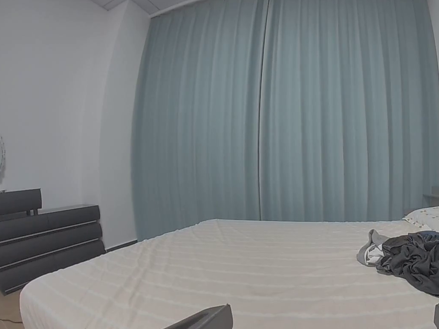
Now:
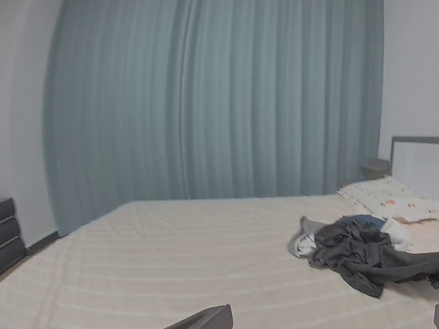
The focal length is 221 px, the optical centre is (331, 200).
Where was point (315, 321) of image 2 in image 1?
[381, 311]
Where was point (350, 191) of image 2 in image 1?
[416, 216]
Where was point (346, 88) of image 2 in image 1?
[408, 120]
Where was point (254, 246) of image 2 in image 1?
[326, 256]
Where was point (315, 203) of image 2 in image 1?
[382, 227]
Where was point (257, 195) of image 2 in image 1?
[326, 221]
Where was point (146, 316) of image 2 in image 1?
[228, 296]
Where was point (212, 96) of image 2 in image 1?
[286, 131]
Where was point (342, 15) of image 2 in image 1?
[398, 53]
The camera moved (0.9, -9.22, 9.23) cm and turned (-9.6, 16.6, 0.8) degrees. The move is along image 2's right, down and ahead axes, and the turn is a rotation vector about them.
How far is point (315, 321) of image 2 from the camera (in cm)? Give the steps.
In image 1: (381, 311)
Lens distortion: too large to triangulate
Depth by eye ≈ 46.5 cm
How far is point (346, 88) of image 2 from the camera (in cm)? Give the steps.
In image 1: (408, 120)
Lens distortion: too large to triangulate
Depth by eye ≈ 180.9 cm
